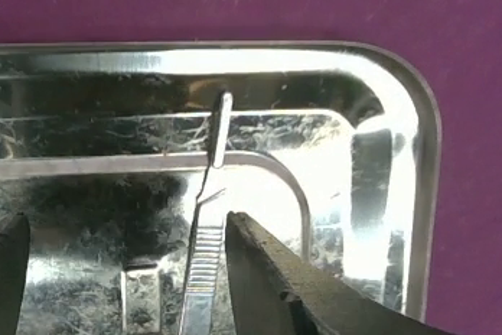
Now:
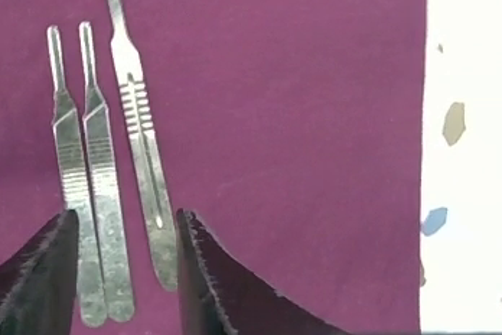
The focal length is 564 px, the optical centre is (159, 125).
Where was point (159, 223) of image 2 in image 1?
out of view
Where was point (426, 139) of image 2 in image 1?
out of view
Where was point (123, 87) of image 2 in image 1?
out of view
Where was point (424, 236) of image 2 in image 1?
out of view
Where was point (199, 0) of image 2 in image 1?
out of view
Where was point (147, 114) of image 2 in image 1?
out of view
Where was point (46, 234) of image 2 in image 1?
on the gripper
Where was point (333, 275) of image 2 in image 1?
out of view
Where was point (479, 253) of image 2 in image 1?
out of view
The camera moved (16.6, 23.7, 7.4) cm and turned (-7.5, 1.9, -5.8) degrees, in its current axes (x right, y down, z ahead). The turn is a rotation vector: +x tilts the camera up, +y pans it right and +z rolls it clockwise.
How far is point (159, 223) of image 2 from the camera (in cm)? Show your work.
Same point in image 1: out of view, so can't triangulate
Depth by eye ≈ 22.5 cm
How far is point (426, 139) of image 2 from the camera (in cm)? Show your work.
Same point in image 1: out of view, so can't triangulate
Depth by eye ≈ 23.5 cm
